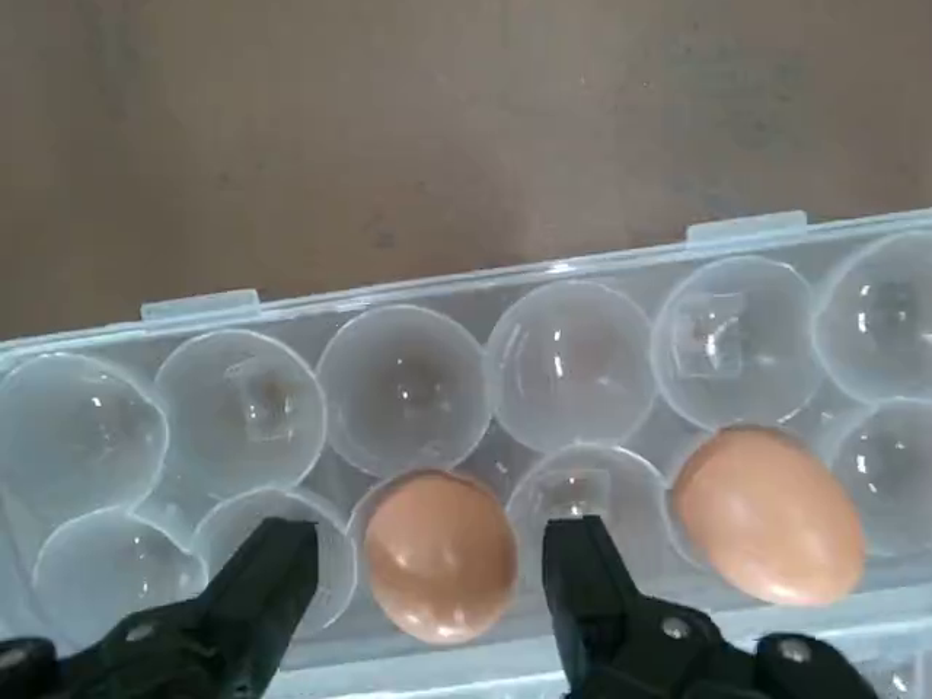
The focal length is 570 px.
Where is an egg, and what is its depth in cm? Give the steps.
Pixel: (759, 503)
Edges: (720, 573), (826, 467)
Span in the image = sqrt((826 - 720)^2 + (573 - 467)^2) = 150 px
True span: about 4.1 cm
Distance from the camera = focal length * true span / span in the image = 570 * 4.1 / 150 = 15.6 cm
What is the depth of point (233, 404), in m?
0.173
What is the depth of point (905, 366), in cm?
16.8
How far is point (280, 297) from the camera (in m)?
0.180
